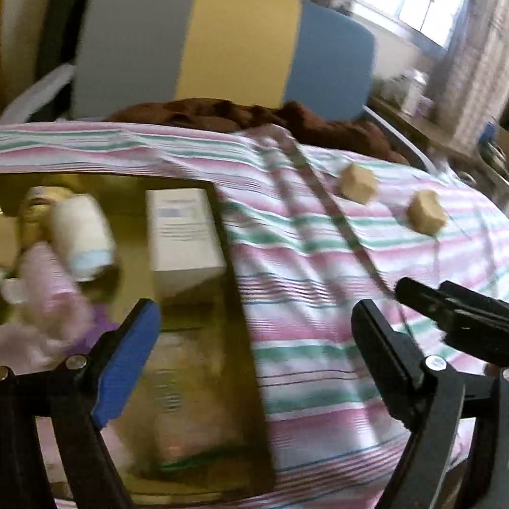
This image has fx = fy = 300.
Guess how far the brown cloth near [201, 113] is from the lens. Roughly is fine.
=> Roughly 69 centimeters from the viewpoint.
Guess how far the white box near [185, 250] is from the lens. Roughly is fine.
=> Roughly 22 centimeters from the viewpoint.
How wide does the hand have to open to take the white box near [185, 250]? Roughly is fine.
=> It's about 6 centimeters across.
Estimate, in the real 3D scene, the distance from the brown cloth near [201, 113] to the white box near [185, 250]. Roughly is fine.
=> About 56 centimeters, straight-line.
